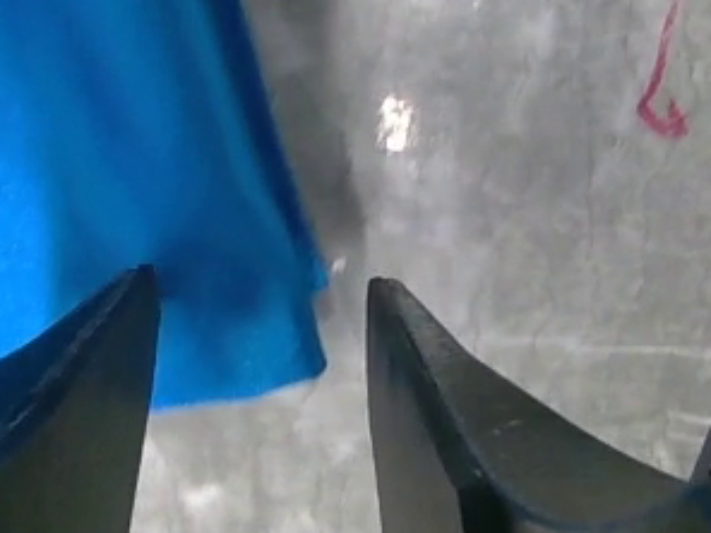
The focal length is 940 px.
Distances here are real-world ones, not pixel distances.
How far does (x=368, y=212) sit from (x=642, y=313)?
5.8cm

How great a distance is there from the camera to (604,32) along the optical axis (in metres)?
0.146

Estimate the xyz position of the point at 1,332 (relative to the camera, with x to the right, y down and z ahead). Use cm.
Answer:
(-6.0, 1.1, 15.8)

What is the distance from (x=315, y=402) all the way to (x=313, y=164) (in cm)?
5.2

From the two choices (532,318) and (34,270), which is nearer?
(34,270)

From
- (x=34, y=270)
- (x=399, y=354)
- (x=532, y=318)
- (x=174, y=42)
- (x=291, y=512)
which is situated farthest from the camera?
(x=291, y=512)

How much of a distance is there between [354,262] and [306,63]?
0.039 m

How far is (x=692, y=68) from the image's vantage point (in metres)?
0.152

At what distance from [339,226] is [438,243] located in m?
0.018

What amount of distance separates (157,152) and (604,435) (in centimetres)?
11.1

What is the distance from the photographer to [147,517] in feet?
0.639

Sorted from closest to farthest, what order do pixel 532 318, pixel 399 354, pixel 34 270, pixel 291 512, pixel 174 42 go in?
pixel 399 354
pixel 174 42
pixel 34 270
pixel 532 318
pixel 291 512

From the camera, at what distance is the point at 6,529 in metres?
0.074

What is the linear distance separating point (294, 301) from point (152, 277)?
30mm

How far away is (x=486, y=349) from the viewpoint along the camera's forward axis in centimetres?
18.1

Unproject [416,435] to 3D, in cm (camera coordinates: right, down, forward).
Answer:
(0.6, 1.6, 9.0)

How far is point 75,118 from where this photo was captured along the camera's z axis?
138 millimetres

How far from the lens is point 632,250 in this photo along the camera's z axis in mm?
172

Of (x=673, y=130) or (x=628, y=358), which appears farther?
(x=628, y=358)

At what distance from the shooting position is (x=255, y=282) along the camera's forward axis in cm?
15.8

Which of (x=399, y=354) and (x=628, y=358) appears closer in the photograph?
(x=399, y=354)

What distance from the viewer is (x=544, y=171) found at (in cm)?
15.9

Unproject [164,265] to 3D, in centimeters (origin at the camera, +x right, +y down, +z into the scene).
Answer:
(-3.1, 0.0, 15.4)
